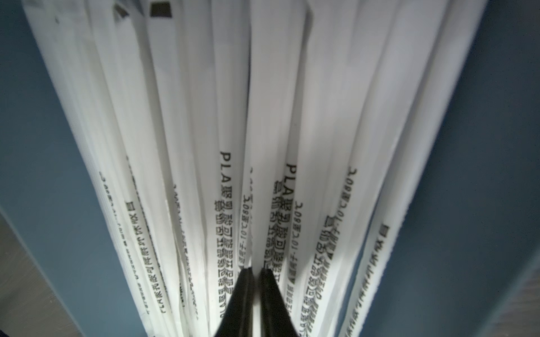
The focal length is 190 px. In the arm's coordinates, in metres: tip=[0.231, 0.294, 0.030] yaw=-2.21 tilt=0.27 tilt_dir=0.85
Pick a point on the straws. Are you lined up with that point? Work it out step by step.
Straws: pixel (274, 116)
Going straight down, the gripper lands at: (263, 277)
Offset right in the picture ≈ 0.002 m
Offset up in the picture ≈ 0.073 m
Picture right, in the arm's axes = (cos(yaw), sin(yaw)) = (cos(-2.21), sin(-2.21)) = (-0.597, -0.803)
Picture up, in the arm's axes = (-sin(yaw), cos(yaw)) = (0.803, -0.597)
Move = offset right × picture right + offset up × picture up = 0.002 × (-0.597, -0.803) + 0.073 × (0.803, -0.597) = (0.057, -0.045) m
Goal = tip + move = (0.231, 0.294) + (0.057, -0.045) = (0.288, 0.249) m
Distance to move = √(0.057² + (-0.045)²) = 0.073 m
Lined up (within 0.02 m)? 0.073 ≥ 0.02, so no
